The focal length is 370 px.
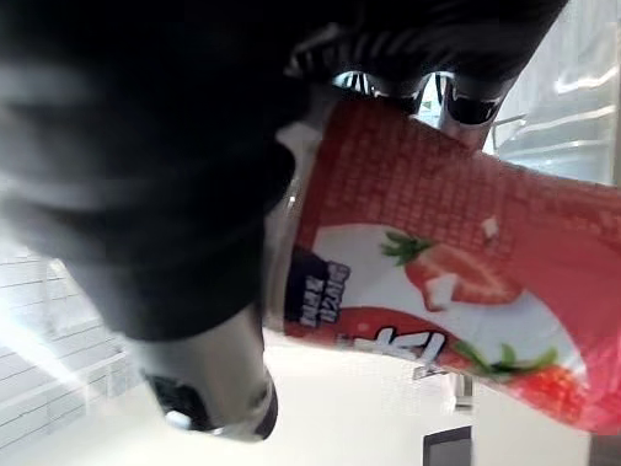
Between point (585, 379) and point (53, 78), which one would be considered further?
point (585, 379)

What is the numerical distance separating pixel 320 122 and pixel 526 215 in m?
0.050

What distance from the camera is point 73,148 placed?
4.9 cm

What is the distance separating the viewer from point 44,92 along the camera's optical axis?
4.5cm

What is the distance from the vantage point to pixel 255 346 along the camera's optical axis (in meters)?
0.080

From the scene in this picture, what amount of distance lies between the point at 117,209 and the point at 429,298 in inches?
2.33

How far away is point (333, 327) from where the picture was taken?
8.0 cm

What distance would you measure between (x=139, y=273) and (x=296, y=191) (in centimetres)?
3.3

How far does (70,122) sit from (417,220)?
0.197ft

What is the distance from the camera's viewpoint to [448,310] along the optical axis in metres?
0.077

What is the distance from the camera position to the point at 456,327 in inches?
3.06

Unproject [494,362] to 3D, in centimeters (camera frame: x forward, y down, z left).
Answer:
(7.9, 2.9, -4.1)

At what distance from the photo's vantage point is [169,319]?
67 millimetres

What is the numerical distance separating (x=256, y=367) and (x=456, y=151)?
68 mm

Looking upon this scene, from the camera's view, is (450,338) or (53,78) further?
(450,338)

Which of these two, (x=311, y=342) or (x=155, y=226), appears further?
(x=311, y=342)

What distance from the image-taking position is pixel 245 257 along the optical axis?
0.068 m

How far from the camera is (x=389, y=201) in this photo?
7.8cm

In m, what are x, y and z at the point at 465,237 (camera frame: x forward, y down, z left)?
(0.076, 0.001, -0.033)

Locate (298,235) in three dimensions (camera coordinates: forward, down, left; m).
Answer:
(0.076, 0.001, 0.002)

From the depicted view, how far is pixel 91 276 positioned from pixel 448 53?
8.0 centimetres
